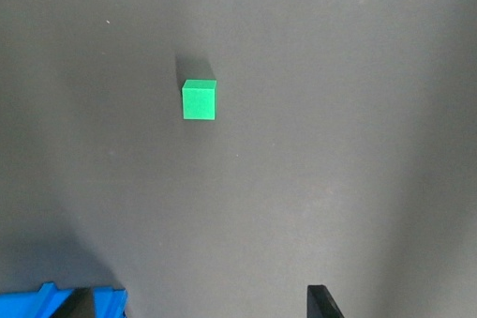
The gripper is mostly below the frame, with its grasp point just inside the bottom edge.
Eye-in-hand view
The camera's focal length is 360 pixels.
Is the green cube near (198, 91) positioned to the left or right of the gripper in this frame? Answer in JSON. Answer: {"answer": "left"}
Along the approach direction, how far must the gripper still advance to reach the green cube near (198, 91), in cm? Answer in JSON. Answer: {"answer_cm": 23.4}
